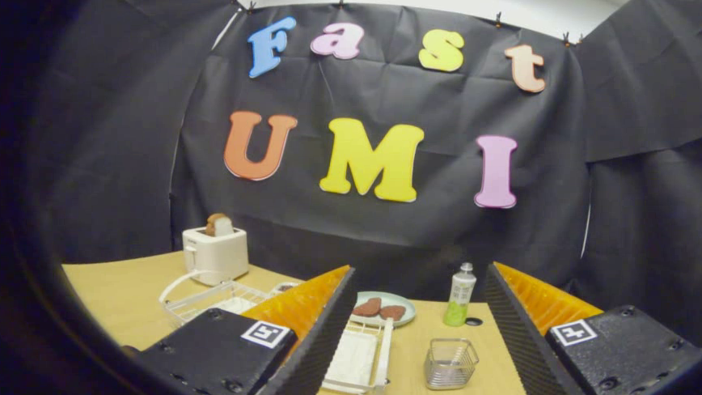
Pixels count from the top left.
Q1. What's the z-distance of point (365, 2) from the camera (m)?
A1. 0.986 m

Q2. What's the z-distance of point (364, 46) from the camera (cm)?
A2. 91.4 cm

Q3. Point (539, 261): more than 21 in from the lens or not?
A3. yes

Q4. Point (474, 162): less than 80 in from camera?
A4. yes

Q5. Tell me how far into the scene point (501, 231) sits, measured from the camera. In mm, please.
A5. 838 mm

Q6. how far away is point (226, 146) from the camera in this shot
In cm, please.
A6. 100.5 cm

